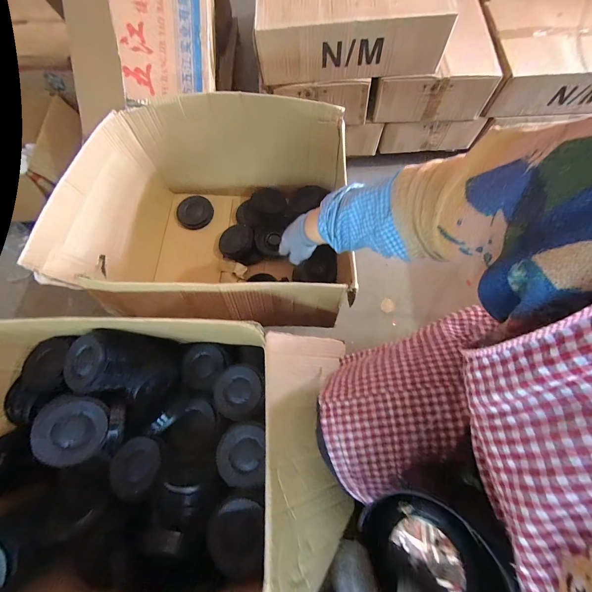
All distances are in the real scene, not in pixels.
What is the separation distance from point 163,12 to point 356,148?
879 mm

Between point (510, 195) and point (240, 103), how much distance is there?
718 mm

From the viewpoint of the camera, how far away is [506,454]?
212mm

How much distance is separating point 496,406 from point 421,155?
155.4 centimetres

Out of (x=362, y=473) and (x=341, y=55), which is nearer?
(x=362, y=473)

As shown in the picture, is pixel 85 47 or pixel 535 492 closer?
pixel 535 492

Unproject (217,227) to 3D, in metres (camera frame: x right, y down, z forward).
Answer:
(-0.272, -0.236, 0.970)

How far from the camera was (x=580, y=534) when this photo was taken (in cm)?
17.6

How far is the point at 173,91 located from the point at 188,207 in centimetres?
33.1

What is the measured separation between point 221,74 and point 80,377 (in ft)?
6.191

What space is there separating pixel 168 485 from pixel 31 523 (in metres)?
0.275

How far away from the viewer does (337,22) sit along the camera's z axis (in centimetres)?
91.1

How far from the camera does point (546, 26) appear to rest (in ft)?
3.922

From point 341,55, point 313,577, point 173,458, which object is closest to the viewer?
point 313,577

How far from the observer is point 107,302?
644 mm

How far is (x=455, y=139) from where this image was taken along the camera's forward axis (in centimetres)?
131.9

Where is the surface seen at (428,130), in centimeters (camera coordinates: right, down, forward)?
(60.0, -74.8, 126.9)

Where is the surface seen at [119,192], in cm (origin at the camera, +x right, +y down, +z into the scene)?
(-49.5, -29.0, 78.3)

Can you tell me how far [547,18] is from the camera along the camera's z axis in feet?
3.917

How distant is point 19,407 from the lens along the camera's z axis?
2.124 ft

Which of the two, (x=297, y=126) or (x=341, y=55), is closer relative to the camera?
(x=297, y=126)

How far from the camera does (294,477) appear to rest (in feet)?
1.525

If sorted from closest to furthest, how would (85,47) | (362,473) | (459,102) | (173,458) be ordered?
(362,473) → (173,458) → (85,47) → (459,102)
